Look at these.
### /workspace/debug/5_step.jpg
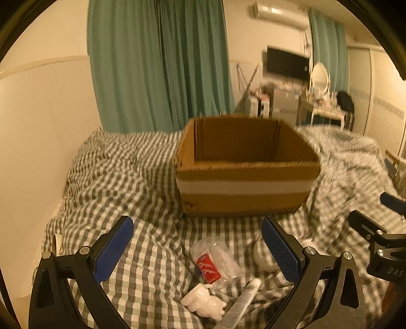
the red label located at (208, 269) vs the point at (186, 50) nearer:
The red label located at (208, 269)
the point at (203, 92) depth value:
1.985 m
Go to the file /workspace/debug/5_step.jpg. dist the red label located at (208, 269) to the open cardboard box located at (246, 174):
0.161 m
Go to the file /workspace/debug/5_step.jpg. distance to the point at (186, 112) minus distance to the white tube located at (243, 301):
2.136 m
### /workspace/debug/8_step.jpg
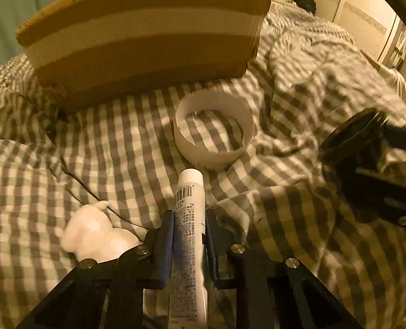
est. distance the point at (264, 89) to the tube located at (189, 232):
0.227 m
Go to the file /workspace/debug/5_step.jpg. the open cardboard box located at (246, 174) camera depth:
0.238 m
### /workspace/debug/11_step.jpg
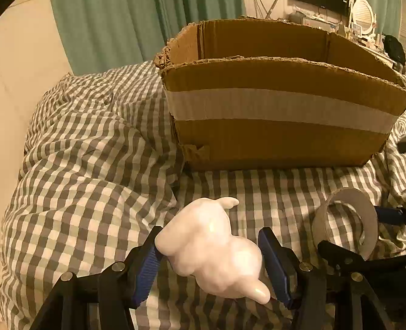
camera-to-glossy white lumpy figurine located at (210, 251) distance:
0.086 m
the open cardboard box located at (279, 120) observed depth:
0.155 m
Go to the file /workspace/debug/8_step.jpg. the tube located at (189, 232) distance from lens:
0.098 m
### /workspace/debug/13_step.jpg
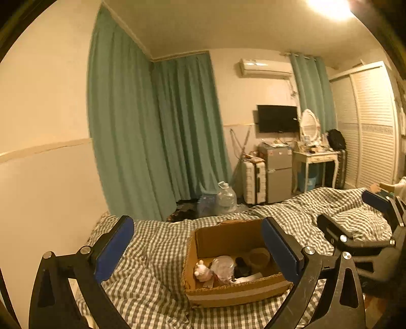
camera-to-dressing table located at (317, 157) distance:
1.790 m
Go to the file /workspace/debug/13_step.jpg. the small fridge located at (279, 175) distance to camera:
1.969 m
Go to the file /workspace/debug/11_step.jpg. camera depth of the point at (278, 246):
0.088 m
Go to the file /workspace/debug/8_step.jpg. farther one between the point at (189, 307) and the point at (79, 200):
The point at (79, 200)
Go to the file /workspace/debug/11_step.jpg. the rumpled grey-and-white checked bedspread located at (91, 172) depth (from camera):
0.188 m
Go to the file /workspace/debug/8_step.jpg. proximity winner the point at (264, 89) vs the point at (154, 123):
The point at (154, 123)
